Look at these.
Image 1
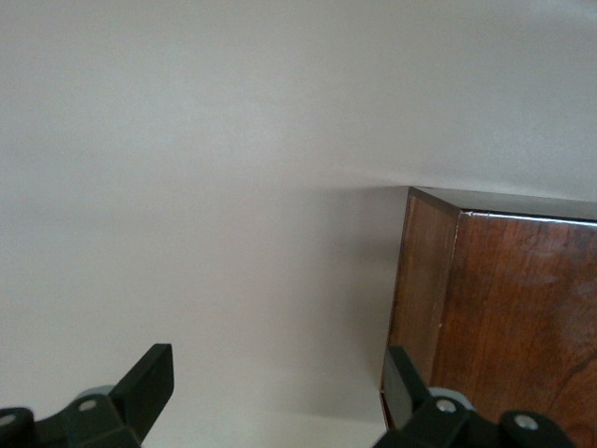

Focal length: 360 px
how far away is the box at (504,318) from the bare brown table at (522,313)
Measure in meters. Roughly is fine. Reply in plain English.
About 0.02 m, straight-line.

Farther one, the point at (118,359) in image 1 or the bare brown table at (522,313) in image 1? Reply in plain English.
The point at (118,359) in image 1 is further away.

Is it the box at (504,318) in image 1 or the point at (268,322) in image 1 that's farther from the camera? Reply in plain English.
The point at (268,322) in image 1 is the farther one.

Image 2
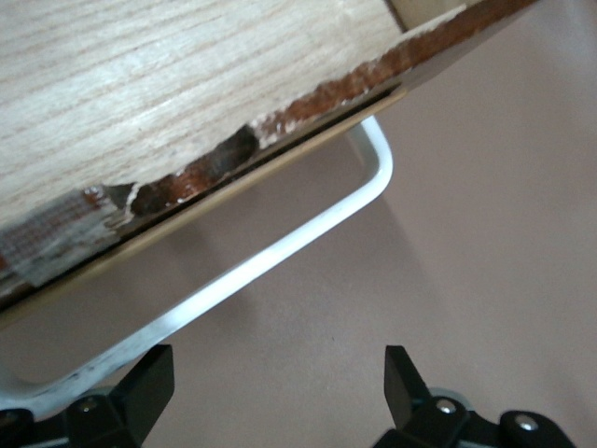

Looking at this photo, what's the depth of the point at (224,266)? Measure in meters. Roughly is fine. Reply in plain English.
I'd estimate 0.27 m.

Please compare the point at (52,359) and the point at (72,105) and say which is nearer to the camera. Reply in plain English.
I'd say the point at (72,105).

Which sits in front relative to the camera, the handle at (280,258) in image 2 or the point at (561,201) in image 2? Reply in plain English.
The handle at (280,258) in image 2 is in front.

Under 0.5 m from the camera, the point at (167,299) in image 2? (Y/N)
Y

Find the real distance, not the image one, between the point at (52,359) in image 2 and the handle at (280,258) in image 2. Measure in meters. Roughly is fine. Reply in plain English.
About 0.20 m apart.

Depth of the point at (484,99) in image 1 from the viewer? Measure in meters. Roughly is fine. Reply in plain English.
Roughly 0.50 m.

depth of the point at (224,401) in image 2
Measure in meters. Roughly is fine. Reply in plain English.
The point at (224,401) in image 2 sits about 0.26 m away.

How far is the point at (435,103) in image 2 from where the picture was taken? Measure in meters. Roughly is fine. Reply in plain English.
It's about 0.34 m away.

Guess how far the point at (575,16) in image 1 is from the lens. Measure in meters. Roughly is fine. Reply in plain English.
It's roughly 0.47 m from the lens.

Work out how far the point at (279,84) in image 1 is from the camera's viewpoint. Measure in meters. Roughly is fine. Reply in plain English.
I'd say 0.51 m.

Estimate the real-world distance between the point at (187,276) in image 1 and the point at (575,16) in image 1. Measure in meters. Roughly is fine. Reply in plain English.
~0.66 m

